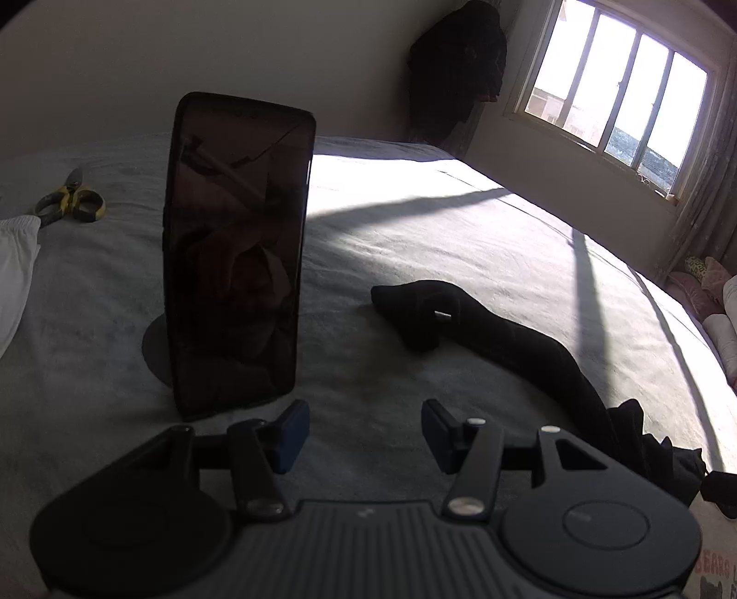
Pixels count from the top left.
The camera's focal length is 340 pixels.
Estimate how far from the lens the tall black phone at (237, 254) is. 6.2in
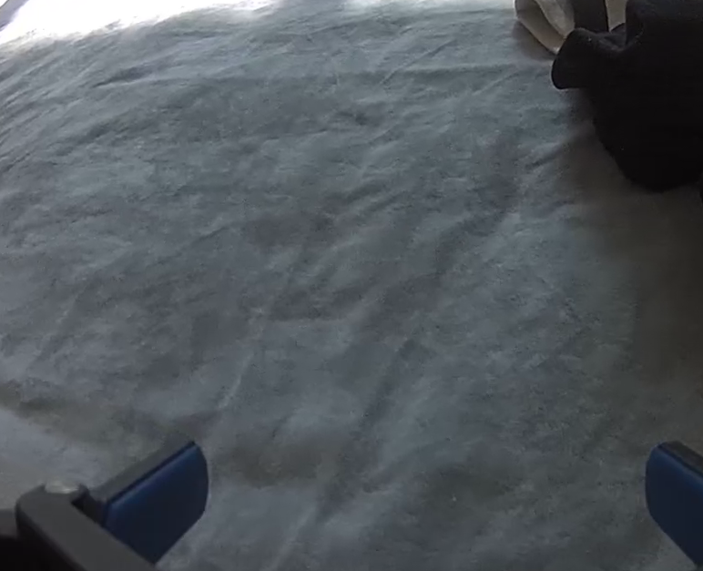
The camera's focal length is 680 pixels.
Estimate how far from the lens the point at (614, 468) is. 7.4in
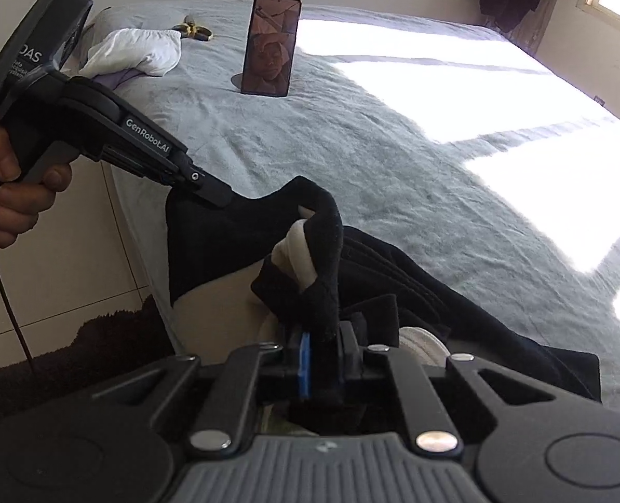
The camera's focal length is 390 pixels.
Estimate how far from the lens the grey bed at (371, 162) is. 17.8in
